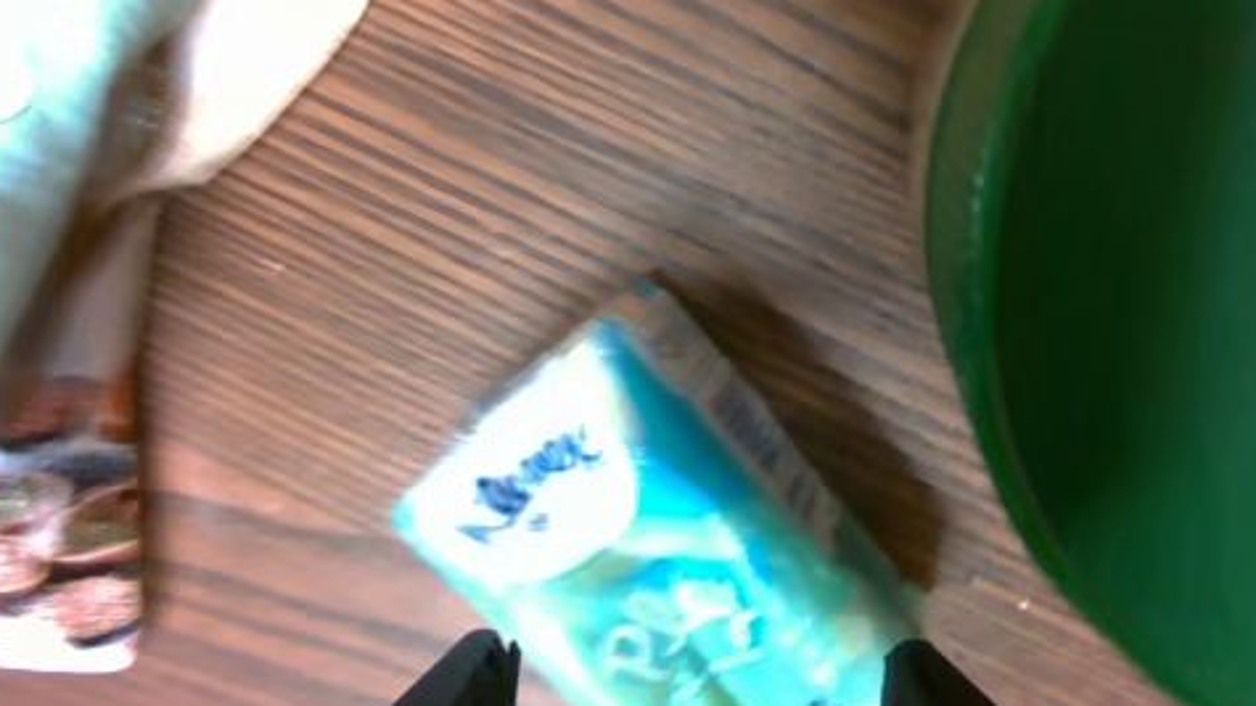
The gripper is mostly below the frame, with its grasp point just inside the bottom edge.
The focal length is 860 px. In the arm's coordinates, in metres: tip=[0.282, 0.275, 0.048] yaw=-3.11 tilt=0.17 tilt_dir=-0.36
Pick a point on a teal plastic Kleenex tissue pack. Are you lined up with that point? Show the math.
Teal plastic Kleenex tissue pack: pixel (628, 458)
Where the gripper would land: (746, 577)
Error right in the image ≈ -0.016 m
Error up in the image ≈ 0.015 m
Image right, in the arm's axes = (cos(yaw), sin(yaw)) = (cos(-3.11), sin(-3.11)) = (-1.000, -0.032)
Image up, in the arm's axes = (-sin(yaw), cos(yaw)) = (0.032, -1.000)
Move = error right × image right + error up × image up = -0.016 × (-1.000, -0.032) + 0.015 × (0.032, -1.000) = (0.016, -0.014) m
Target = tip + move = (0.282, 0.275) + (0.016, -0.014) = (0.298, 0.261) m
Length of the move = √(0.016² + (-0.014)²) = 0.021 m
Lined up (within 0.02 m)? 0.021 ≥ 0.02, so no
